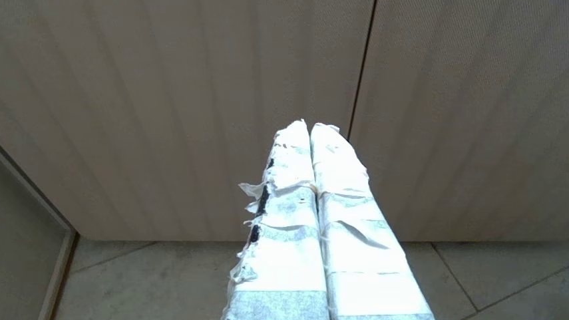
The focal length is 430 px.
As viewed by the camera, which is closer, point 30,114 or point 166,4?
point 166,4

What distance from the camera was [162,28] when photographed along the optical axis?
1.223ft

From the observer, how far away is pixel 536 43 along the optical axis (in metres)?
0.392

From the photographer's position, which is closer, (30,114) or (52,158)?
(30,114)

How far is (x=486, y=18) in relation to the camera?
369mm

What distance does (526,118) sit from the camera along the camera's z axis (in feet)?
1.568

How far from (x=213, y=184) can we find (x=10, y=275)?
33.4 cm

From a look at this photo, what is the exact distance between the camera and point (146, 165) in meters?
0.550

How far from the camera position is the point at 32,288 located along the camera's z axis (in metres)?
0.674

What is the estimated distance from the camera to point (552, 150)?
529 mm

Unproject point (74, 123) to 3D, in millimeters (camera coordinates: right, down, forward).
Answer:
(-236, -41, 480)

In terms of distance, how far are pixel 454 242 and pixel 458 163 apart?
12.31 inches

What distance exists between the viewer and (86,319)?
2.363ft

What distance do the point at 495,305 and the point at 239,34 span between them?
648 millimetres

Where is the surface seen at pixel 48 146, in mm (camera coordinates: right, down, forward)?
(-287, -16, 517)

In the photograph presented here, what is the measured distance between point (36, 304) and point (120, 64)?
0.491 m

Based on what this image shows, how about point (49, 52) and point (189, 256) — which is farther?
point (189, 256)

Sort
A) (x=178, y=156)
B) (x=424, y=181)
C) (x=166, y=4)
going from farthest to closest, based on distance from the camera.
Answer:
1. (x=424, y=181)
2. (x=178, y=156)
3. (x=166, y=4)

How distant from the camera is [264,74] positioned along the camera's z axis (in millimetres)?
421

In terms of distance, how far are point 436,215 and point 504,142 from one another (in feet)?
0.640

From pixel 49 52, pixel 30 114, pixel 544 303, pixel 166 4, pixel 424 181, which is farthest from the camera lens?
pixel 544 303

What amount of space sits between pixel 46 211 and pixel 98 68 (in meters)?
0.409

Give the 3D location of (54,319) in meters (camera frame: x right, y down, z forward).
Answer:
(-0.392, 0.272, 0.719)
